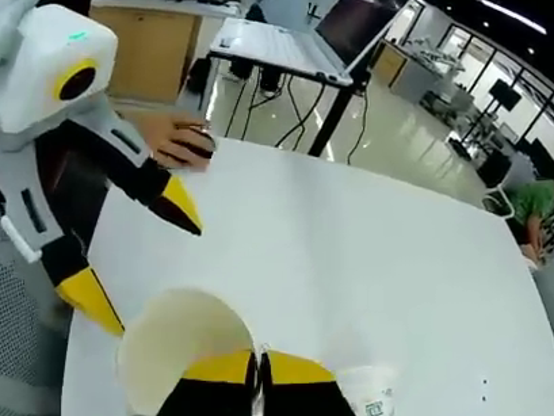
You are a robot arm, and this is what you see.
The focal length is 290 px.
- For this image, determine the depth of point (352, 351). Measure in cm. A rough figure will do. Spell it out.
- Thirty-one centimetres
- Is point (360, 229) less than 20 centimetres away from where the picture was taken? (yes/no)
- No
- Estimate depth: point (470, 222). Measure in cm. A rough figure will do. Spell it out.
- Sixty-eight centimetres
- Range to point (81, 319), in cm? A rough figure will do. Spell it out.
- Twenty-two centimetres
